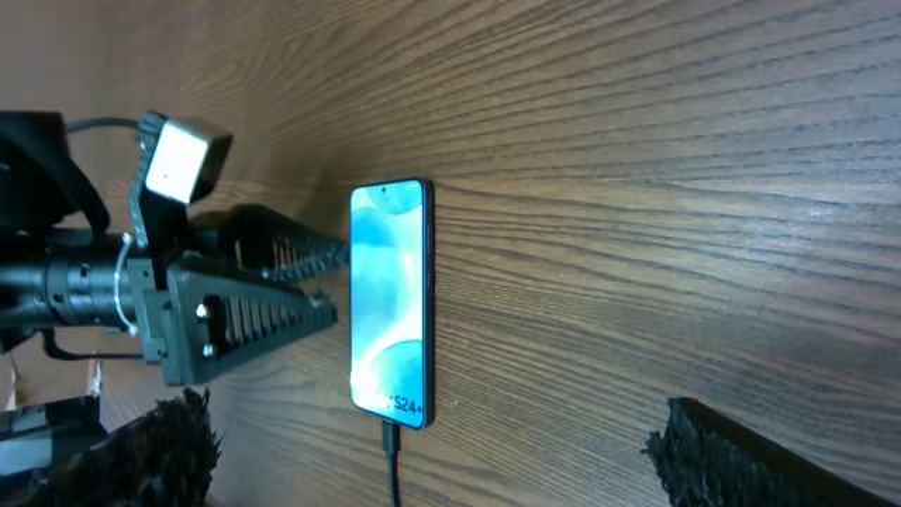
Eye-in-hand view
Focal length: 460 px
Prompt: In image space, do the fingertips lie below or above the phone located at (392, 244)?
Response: Below.

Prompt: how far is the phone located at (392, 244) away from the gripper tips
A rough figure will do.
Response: 21cm.

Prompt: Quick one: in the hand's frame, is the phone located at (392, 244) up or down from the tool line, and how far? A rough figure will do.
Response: Down 5cm.

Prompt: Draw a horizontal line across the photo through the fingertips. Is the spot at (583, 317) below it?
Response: No.

